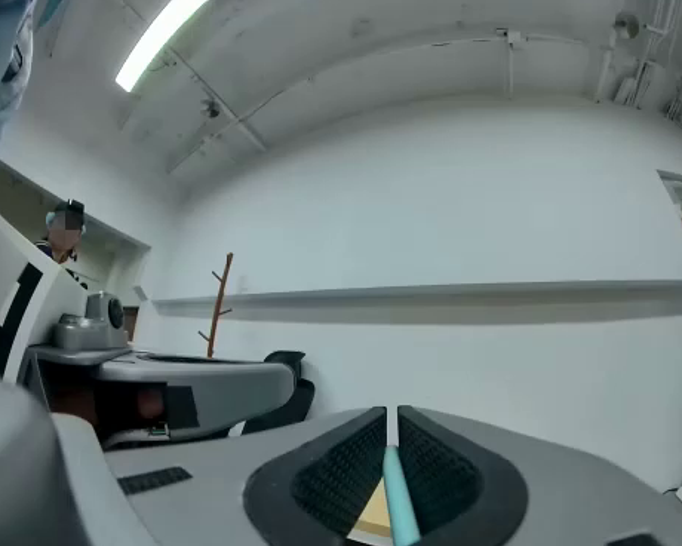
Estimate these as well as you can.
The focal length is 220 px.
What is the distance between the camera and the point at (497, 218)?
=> 91.0 cm
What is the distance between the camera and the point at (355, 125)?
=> 179.9 cm
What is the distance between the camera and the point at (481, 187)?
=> 101.8 cm
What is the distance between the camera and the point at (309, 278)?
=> 129.2 cm
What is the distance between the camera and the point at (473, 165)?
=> 109.7 cm
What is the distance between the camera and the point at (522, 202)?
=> 87.5 cm
